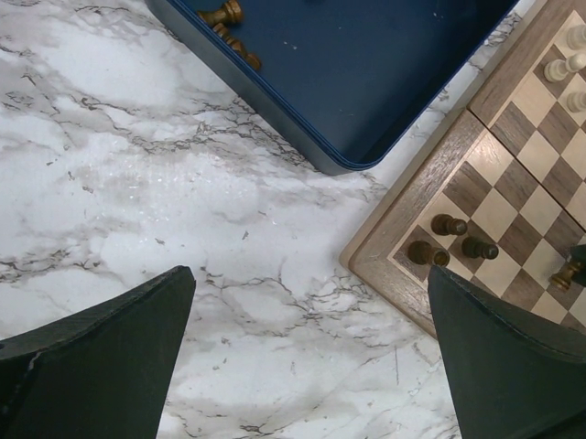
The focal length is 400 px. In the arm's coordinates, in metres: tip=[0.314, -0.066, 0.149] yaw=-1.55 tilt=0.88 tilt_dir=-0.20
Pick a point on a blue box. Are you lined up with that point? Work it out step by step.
Blue box: pixel (349, 64)
Spot straight below the gripper: (267, 246)
Offset right in the picture ≈ 0.059 m
Offset up in the picture ≈ 0.131 m
Picture right, in the arm's axes = (cos(yaw), sin(yaw)) = (cos(-1.55), sin(-1.55)) = (0.021, -1.000)
Picture up, in the arm's axes = (-sin(yaw), cos(yaw)) = (1.000, 0.021)
Move = offset right × picture right + offset up × picture up = 0.059 × (0.021, -1.000) + 0.131 × (1.000, 0.021) = (0.132, -0.056) m
New position = tip + move = (0.314, -0.066) + (0.132, -0.056) = (0.446, -0.122) m
Length of the move = √(0.132² + (-0.056)²) = 0.143 m
Lined up (within 0.02 m)? 0.143 ≥ 0.02, so no
